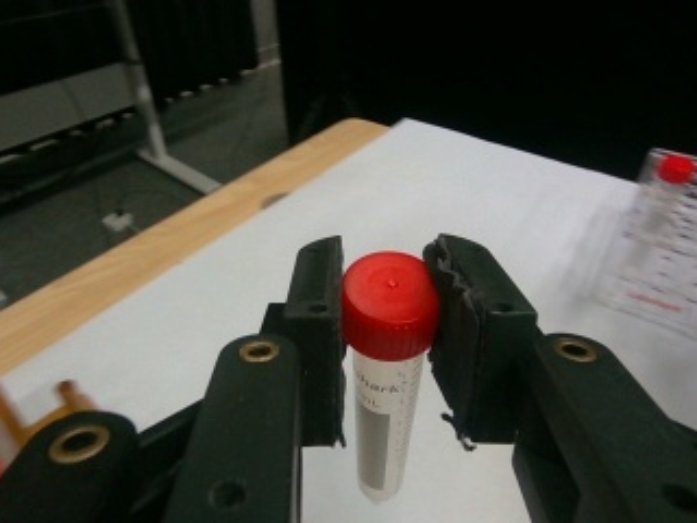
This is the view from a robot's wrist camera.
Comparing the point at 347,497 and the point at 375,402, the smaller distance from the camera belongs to the point at 375,402.
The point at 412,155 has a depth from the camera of 59.6 cm.
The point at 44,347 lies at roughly 38.4 cm from the camera.
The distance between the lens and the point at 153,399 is 32.4 cm.
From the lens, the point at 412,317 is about 8.5 cm away.
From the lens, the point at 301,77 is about 151.3 cm away.
